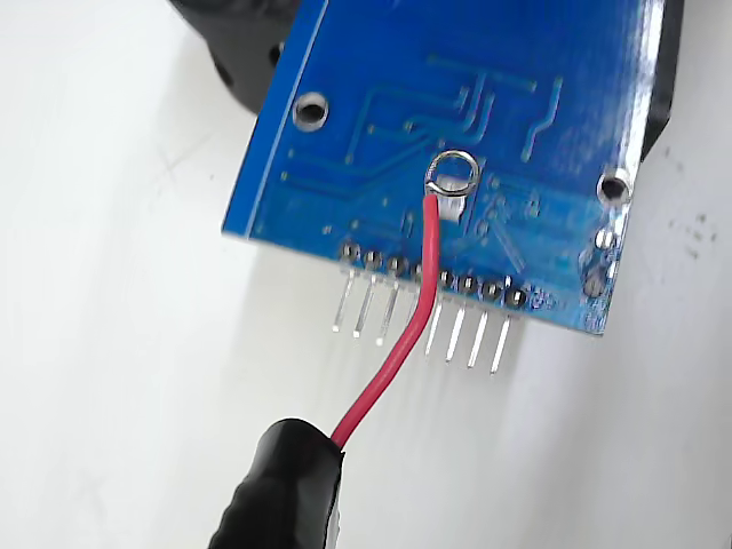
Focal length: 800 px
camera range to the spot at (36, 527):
10 in
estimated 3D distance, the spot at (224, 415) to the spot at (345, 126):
4 in
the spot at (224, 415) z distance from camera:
10 in
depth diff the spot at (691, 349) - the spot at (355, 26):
2 in
